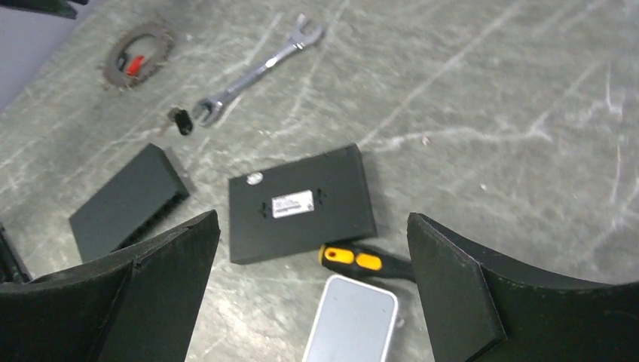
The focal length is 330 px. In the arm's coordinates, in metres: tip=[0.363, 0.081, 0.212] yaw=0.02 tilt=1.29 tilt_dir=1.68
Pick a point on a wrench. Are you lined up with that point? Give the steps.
Wrench: at (212, 105)
Where the gripper would land, going straight down: (377, 270)
Error right in the image ≈ -0.223 m
Error up in the image ≈ 0.241 m
Image right, in the arm's axes = (cos(yaw), sin(yaw)) = (cos(0.02), sin(0.02)) = (1.000, 0.020)
Image up, in the arm's axes = (-sin(yaw), cos(yaw)) = (-0.020, 1.000)
Move = error right × image right + error up × image up = -0.223 × (1.000, 0.020) + 0.241 × (-0.020, 1.000) = (-0.228, 0.237) m
Target = tip + move = (0.363, 0.081) + (-0.228, 0.237) = (0.135, 0.318) m
Length of the move = √((-0.228)² + 0.237²) = 0.329 m
Lined up (within 0.02 m)? 0.329 ≥ 0.02, so no
